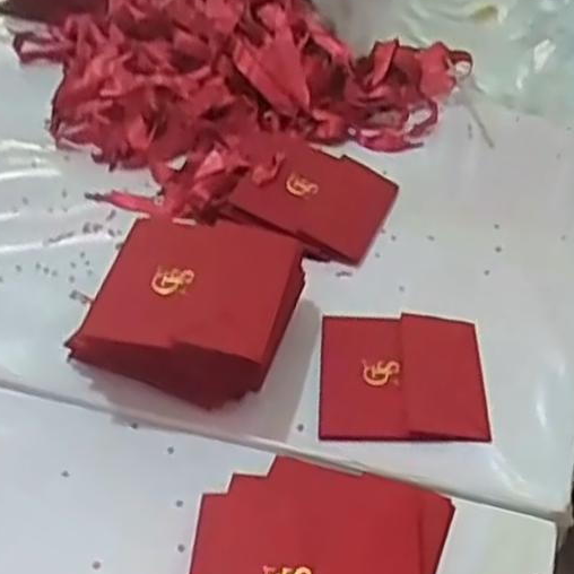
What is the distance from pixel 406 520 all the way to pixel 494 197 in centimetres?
45.4

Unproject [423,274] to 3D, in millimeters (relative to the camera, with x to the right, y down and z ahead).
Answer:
(137, -13, 831)

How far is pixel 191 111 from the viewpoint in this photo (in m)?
0.991

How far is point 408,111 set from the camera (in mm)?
1045

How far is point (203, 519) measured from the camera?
0.603 m

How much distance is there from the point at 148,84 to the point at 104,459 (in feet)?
1.613

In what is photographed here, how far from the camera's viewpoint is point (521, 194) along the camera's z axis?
0.914 meters

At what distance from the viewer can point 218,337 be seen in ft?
2.073

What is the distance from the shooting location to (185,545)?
1.956 feet

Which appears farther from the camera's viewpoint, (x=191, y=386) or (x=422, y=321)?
(x=422, y=321)

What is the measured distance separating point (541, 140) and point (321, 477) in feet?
1.941

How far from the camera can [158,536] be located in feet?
1.993

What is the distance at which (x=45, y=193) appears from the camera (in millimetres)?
926

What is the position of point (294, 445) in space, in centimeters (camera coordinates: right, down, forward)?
(0.6, 12.6, 65.9)

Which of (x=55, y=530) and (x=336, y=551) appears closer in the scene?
(x=336, y=551)

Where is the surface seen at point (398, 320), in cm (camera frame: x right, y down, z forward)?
(10.2, 3.0, 75.5)

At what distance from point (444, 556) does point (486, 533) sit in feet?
0.120

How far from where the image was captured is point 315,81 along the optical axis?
101.0 centimetres

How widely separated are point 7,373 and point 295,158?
0.361 meters

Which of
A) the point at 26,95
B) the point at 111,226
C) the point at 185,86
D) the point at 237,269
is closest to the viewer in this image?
the point at 237,269

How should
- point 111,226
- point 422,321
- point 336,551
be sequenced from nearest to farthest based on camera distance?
point 336,551 → point 422,321 → point 111,226

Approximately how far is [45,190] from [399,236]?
0.372 meters

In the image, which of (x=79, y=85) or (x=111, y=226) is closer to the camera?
(x=111, y=226)
